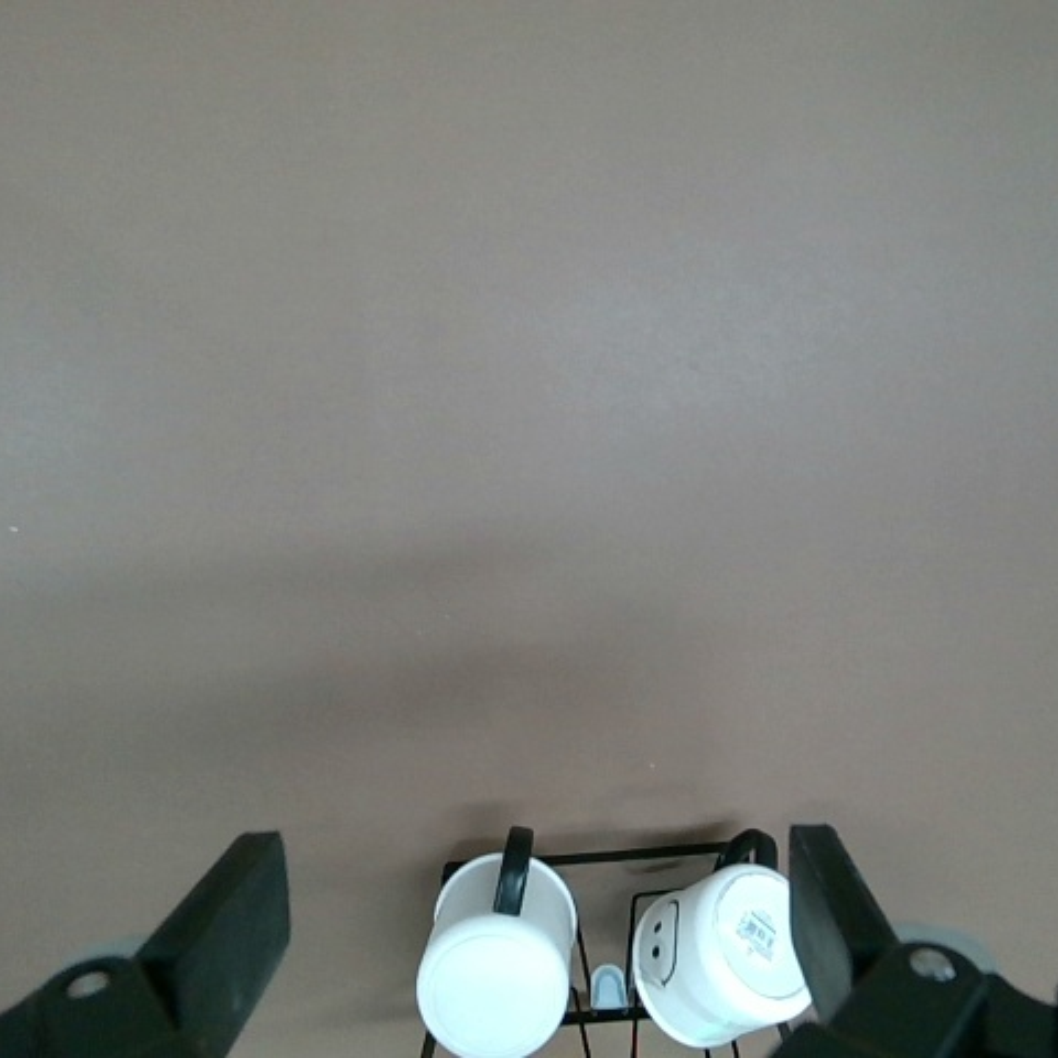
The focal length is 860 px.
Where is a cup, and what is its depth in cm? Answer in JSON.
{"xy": [494, 968], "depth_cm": 47.9}
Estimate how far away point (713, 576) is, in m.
0.612
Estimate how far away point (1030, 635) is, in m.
0.624
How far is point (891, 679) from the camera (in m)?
0.626
